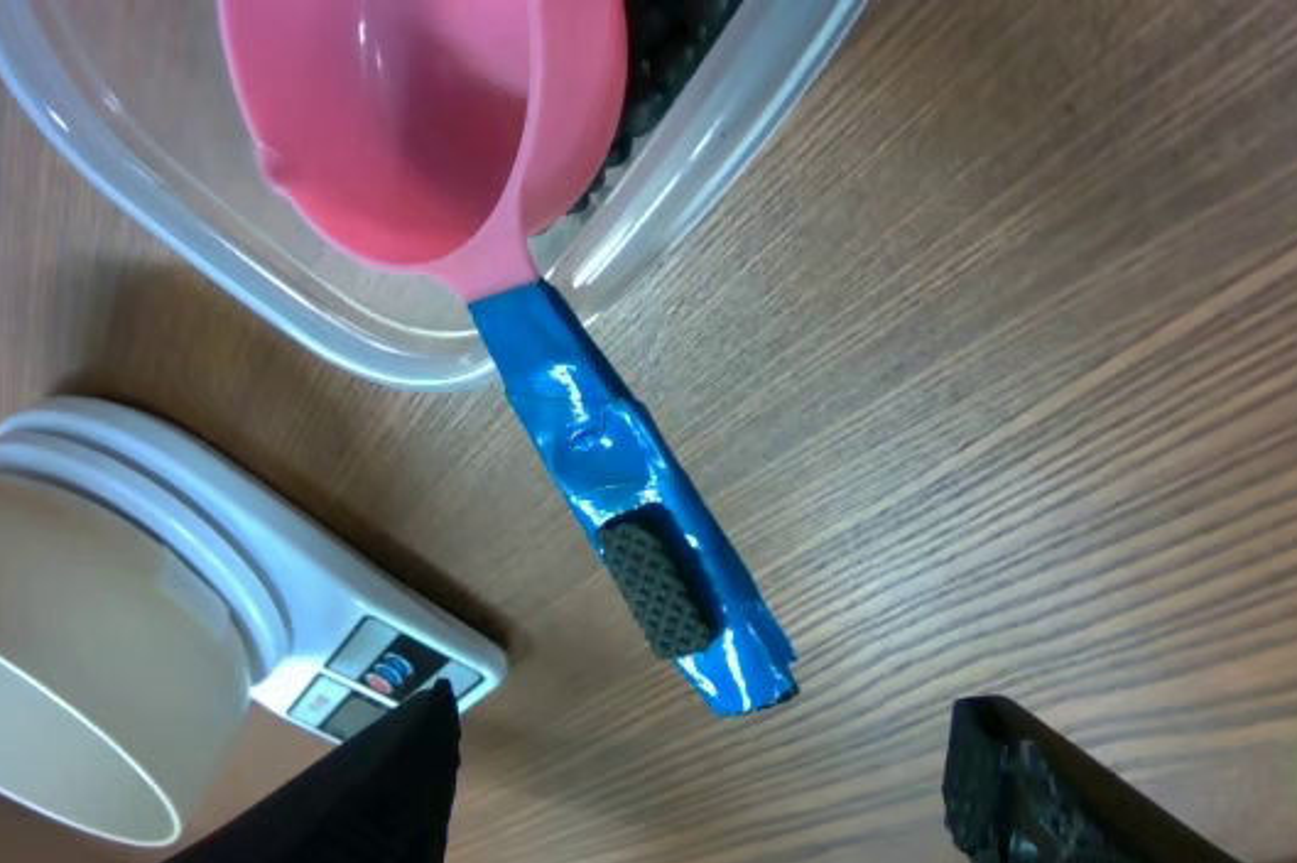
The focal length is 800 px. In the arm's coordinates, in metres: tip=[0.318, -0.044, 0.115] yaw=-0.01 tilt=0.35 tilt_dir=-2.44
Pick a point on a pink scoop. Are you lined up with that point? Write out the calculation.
Pink scoop: pixel (432, 106)
Spot straight below the gripper: (859, 275)
Error right in the picture ≈ -0.083 m
Error up in the picture ≈ 0.043 m
Picture right, in the arm's axes = (cos(yaw), sin(yaw)) = (cos(-0.01), sin(-0.01)) = (1.000, -0.010)
Picture up, in the arm's axes = (-sin(yaw), cos(yaw)) = (0.010, 1.000)
Move = error right × picture right + error up × picture up = -0.083 × (1.000, -0.010) + 0.043 × (0.010, 1.000) = (-0.083, 0.044) m
New position = tip + move = (0.318, -0.044) + (-0.083, 0.044) = (0.235, 0.000) m
Distance to move = √((-0.083)² + 0.044²) = 0.094 m
Lined up (within 0.02 m)? 0.094 ≥ 0.02, so no
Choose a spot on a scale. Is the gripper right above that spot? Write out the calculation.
Scale: pixel (349, 641)
Spot straight below the gripper: (859, 275)
Error right in the picture ≈ -0.192 m
Error up in the picture ≈ -0.187 m
Picture right, in the arm's axes = (cos(yaw), sin(yaw)) = (cos(-0.01), sin(-0.01)) = (1.000, -0.010)
Picture up, in the arm's axes = (-sin(yaw), cos(yaw)) = (0.010, 1.000)
Move = error right × picture right + error up × picture up = -0.192 × (1.000, -0.010) + (-0.187) × (0.010, 1.000) = (-0.194, -0.185) m
New position = tip + move = (0.318, -0.044) + (-0.194, -0.185) = (0.124, -0.229) m
Distance to move = √((-0.194)² + (-0.185)²) = 0.268 m
Lined up (within 0.02 m)? 0.268 ≥ 0.02, so no
